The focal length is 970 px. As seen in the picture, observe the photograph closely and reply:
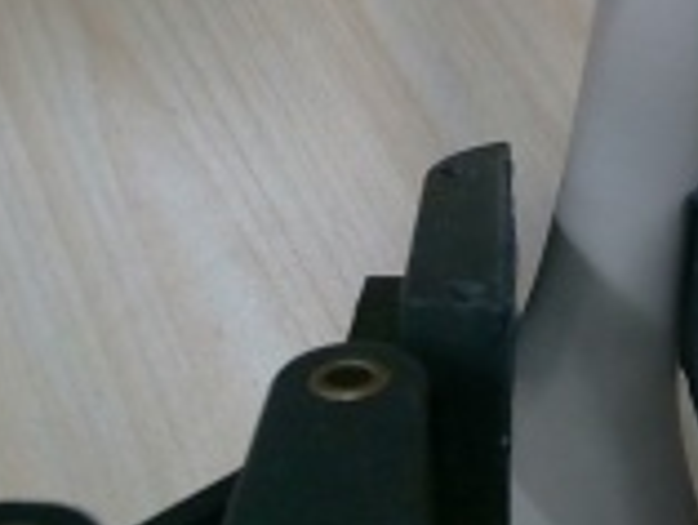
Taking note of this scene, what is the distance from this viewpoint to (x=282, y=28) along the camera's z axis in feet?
0.498

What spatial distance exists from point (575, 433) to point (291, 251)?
0.190ft

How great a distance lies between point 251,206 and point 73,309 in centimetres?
3.1

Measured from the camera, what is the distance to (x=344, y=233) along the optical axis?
143 mm

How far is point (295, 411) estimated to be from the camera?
7.0 centimetres

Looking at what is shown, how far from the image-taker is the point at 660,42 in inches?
3.46

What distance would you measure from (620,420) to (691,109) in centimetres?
3.3

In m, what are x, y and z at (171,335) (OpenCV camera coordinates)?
(-0.025, 0.010, 0.148)

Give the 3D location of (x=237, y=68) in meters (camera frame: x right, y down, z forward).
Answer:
(-0.017, -0.030, 0.153)

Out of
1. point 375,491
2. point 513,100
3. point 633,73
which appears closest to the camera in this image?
point 375,491

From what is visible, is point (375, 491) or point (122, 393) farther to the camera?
point (122, 393)

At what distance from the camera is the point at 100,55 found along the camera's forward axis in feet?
0.528

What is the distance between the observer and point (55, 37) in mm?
164

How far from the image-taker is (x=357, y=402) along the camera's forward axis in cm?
7.0

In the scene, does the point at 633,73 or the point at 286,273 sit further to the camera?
the point at 286,273

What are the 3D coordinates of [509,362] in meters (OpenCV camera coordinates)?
(0.013, 0.008, 0.076)

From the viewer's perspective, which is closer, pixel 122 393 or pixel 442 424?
pixel 442 424

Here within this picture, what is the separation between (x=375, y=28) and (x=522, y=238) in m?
0.044

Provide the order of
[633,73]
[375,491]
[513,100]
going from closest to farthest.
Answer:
[375,491] < [633,73] < [513,100]

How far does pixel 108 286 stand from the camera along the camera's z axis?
15.3 centimetres

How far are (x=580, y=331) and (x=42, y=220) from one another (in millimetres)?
93

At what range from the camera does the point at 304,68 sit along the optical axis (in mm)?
149

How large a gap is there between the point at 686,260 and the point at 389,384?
41mm
